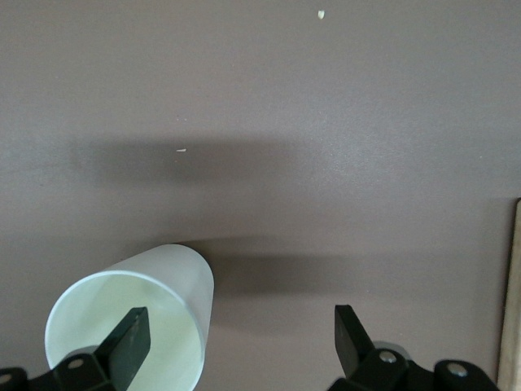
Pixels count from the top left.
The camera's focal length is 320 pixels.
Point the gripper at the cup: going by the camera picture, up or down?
up
